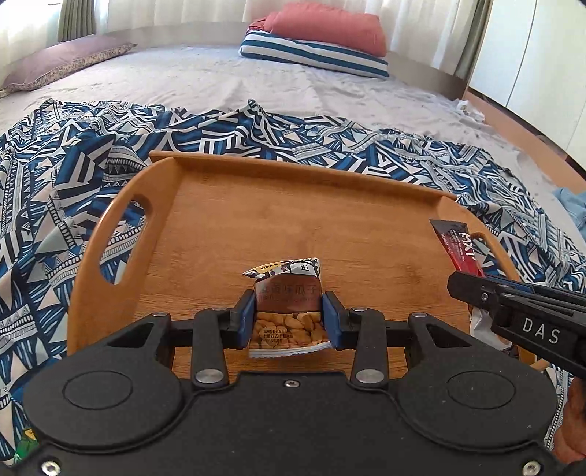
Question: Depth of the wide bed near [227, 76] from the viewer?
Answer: 638 millimetres.

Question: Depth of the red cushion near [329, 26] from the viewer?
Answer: 899 millimetres.

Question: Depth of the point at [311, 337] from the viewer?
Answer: 147 millimetres.

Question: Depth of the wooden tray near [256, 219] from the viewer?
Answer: 234 millimetres.

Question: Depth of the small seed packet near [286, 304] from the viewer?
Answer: 153 millimetres.

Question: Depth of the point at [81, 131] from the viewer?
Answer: 326 millimetres.

